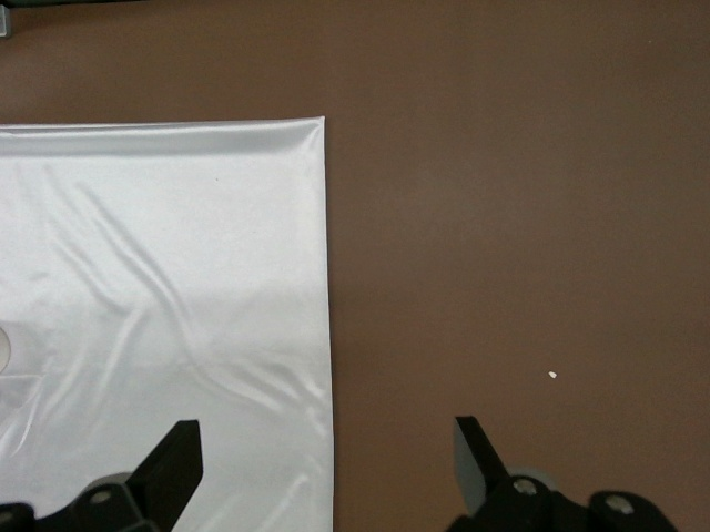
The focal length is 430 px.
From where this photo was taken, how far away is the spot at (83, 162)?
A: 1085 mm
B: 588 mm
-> B
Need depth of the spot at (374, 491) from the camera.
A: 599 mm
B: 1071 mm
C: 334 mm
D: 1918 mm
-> A
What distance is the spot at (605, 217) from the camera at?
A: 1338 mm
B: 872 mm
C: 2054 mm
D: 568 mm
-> D
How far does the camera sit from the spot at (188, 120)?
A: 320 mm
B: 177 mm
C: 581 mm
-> C
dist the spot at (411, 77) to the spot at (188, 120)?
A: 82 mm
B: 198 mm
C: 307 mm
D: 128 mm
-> C
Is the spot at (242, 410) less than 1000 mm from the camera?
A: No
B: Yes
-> B
